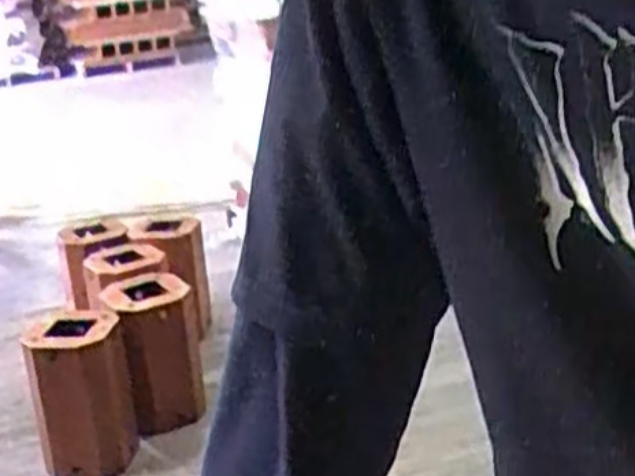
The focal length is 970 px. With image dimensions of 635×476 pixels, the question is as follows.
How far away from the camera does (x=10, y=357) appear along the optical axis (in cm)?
137.9

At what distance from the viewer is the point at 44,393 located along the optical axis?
3.498 ft

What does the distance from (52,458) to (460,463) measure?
1.530 ft

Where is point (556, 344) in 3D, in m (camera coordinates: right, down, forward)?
(0.117, 0.052, 0.485)

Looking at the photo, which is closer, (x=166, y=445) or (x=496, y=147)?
(x=496, y=147)

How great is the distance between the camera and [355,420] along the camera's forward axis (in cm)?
60.5

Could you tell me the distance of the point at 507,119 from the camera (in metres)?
0.429

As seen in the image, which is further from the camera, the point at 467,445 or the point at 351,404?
the point at 467,445

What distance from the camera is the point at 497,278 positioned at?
0.491 m

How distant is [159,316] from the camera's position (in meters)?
1.151

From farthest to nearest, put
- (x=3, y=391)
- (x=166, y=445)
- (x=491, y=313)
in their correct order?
(x=3, y=391) → (x=166, y=445) → (x=491, y=313)

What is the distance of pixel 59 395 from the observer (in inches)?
41.65

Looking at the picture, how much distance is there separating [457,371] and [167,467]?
0.353 m

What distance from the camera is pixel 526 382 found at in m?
0.493

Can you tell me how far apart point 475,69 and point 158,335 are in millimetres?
795

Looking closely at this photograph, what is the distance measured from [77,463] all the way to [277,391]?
58.0cm

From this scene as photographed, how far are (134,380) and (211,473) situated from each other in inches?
19.01

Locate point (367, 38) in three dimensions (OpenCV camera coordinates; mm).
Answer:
(22, -86, 422)

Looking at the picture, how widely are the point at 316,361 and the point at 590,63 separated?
10.36 inches

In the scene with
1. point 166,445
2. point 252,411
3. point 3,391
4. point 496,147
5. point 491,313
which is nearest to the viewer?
point 496,147

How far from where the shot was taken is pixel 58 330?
1087mm

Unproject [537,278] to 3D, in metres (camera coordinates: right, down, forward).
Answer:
(0.106, 0.020, 0.477)

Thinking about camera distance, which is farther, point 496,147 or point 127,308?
point 127,308
